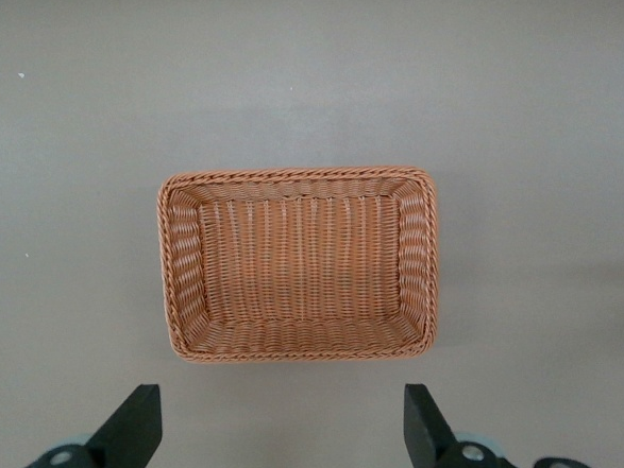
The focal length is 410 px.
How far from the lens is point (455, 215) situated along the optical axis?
0.57 meters

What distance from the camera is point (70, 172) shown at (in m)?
0.56

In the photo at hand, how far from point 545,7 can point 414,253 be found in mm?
360

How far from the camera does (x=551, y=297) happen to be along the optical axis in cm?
58.2

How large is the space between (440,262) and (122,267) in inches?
17.56

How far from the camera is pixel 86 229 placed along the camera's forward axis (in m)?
0.57

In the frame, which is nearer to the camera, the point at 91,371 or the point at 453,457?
the point at 453,457

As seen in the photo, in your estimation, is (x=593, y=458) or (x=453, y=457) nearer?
(x=453, y=457)

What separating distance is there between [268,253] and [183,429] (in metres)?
0.30

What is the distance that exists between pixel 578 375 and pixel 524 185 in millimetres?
293

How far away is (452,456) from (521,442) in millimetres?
630

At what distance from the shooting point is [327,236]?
567 mm

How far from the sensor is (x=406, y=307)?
56.8cm

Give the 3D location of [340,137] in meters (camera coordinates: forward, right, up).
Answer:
(0.554, 0.038, 0.129)

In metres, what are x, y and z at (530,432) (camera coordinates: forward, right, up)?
(0.608, 0.327, -0.297)

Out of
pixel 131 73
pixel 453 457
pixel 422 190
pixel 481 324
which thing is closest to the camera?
pixel 453 457

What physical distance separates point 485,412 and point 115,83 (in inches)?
27.48

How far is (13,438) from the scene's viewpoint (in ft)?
2.00

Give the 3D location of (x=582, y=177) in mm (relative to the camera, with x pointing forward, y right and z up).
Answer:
(561, 369, 77)

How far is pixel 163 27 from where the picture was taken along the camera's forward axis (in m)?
0.53

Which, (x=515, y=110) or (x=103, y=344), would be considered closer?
(x=515, y=110)

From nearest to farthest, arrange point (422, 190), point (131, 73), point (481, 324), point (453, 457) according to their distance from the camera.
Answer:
1. point (453, 457)
2. point (422, 190)
3. point (131, 73)
4. point (481, 324)

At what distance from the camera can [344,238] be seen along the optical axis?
567 millimetres
